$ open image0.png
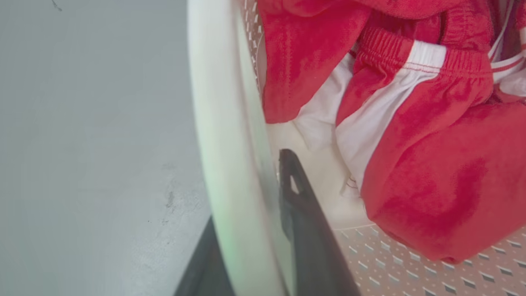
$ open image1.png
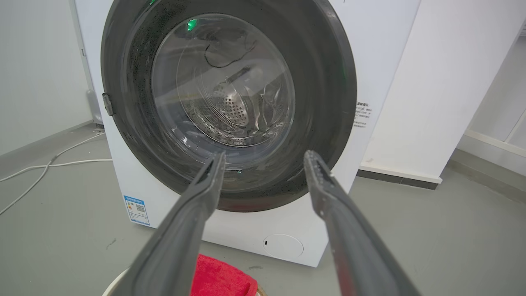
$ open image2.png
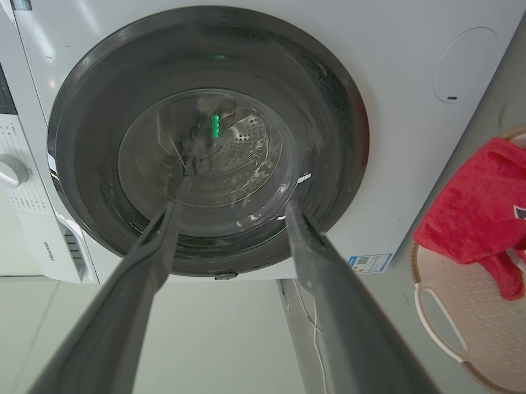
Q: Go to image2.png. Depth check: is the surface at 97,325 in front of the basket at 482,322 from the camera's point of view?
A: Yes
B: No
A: A
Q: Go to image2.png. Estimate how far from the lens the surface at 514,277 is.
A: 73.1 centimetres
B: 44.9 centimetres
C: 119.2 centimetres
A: B
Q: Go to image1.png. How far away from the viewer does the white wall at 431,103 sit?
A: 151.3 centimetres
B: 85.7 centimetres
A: B
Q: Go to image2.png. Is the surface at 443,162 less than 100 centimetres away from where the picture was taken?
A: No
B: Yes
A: B
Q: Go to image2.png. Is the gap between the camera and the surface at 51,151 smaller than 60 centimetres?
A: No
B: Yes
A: B
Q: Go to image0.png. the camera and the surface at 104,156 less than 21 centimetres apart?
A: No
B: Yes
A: A
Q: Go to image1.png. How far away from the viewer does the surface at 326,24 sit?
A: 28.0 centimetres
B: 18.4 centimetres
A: A
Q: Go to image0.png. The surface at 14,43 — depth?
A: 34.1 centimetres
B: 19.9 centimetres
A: A
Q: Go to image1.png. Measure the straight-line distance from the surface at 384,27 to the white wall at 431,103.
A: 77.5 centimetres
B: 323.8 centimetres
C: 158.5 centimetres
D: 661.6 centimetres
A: A
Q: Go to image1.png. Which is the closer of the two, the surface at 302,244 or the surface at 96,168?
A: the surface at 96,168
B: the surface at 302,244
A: B
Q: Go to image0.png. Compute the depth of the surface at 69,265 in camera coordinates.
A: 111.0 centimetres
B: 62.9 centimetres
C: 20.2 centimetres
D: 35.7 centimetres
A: D
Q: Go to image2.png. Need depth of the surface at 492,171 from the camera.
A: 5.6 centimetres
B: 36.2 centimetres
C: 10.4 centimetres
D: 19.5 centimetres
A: B
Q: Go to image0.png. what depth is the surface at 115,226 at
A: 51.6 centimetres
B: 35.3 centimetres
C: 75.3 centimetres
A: B
